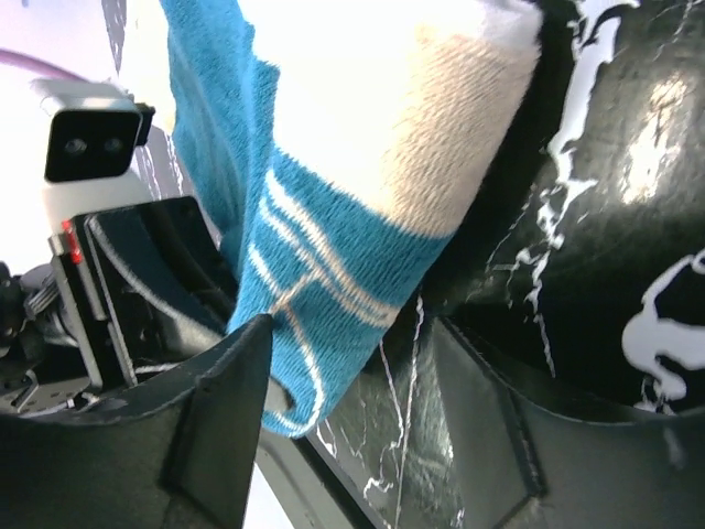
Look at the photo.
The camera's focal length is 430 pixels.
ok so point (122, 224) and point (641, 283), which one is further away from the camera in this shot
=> point (122, 224)
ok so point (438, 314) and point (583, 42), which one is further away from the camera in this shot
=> point (438, 314)
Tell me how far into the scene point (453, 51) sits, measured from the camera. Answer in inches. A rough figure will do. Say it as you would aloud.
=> three inches
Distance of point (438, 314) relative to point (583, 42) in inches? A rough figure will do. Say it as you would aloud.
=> four inches
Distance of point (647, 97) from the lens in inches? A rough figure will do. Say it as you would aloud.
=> three inches
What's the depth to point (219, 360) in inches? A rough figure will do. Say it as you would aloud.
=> four inches
